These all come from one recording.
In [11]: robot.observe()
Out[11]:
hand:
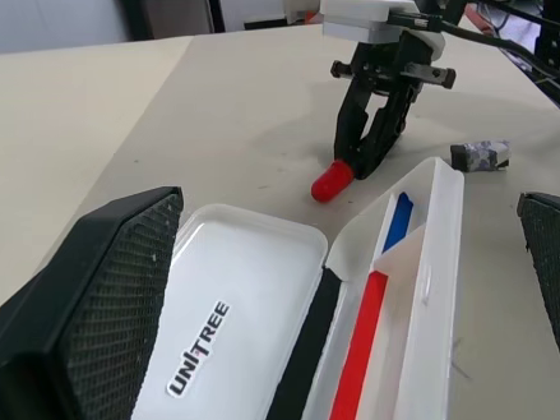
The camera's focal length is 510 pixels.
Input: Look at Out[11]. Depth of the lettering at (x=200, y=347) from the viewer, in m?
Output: I'd estimate 0.247 m.
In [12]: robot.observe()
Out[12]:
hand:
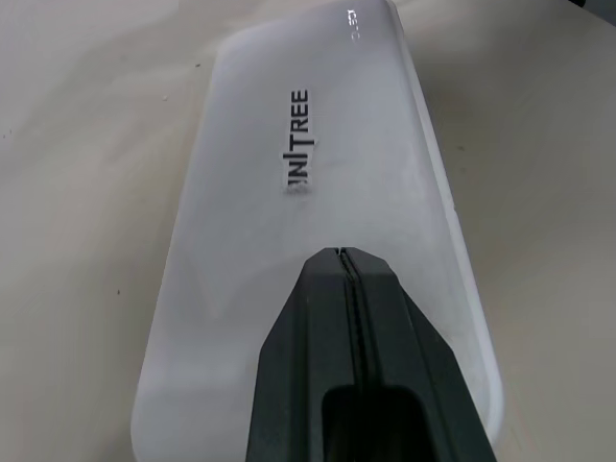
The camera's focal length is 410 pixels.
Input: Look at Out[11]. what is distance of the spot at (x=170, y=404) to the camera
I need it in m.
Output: Maybe 0.222 m.
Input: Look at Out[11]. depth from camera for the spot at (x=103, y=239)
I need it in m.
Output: Estimated at 0.074 m.
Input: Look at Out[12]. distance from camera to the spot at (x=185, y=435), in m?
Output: I'd estimate 0.088 m.
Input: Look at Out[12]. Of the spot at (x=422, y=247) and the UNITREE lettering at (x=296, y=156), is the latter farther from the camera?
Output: yep
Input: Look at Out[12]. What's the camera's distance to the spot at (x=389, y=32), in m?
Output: The depth is 0.152 m.
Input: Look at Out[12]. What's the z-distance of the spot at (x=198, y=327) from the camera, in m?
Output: I'd say 0.102 m.
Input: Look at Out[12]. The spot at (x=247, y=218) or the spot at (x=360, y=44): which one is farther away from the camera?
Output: The more distant is the spot at (x=360, y=44).
